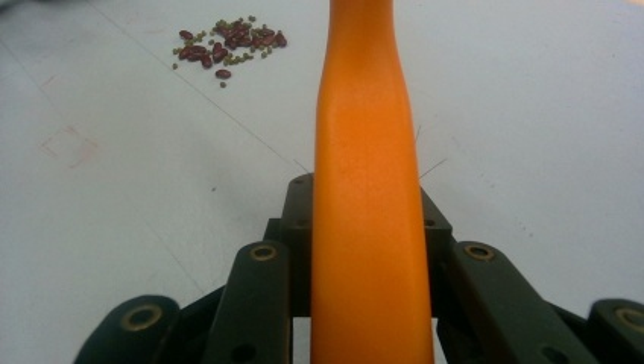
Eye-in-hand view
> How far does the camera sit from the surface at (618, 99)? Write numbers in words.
Nine inches
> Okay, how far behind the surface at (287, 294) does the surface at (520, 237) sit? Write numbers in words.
Five inches
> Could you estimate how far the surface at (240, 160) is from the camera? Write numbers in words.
Nine inches
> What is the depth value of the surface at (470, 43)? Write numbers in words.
Eleven inches
